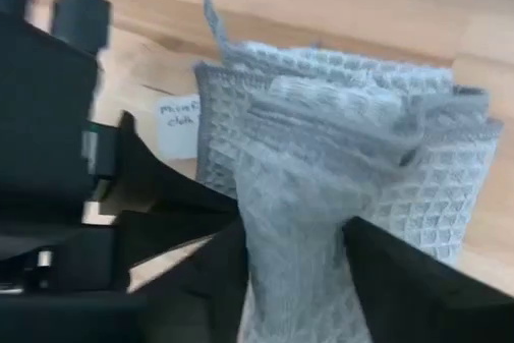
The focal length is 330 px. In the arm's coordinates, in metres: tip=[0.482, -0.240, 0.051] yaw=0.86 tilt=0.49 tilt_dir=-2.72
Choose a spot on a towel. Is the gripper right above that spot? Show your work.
Towel: at (307, 191)
Spot straight below the gripper: (308, 227)
Offset right in the image ≈ 0.002 m
Offset up in the image ≈ 0.014 m
Image right, in the arm's axes = (cos(yaw), sin(yaw)) = (cos(0.86), sin(0.86)) = (0.652, 0.758)
Image up, in the arm's axes = (-sin(yaw), cos(yaw)) = (-0.758, 0.652)
Move = offset right × image right + offset up × image up = 0.002 × (0.652, 0.758) + 0.014 × (-0.758, 0.652) = (-0.009, 0.011) m
Target = tip + move = (0.482, -0.240) + (-0.009, 0.011) = (0.473, -0.229) m
Distance to move = √((-0.009)² + 0.011²) = 0.014 m
Lined up (within 0.02 m)? 0.014 < 0.02, so yes
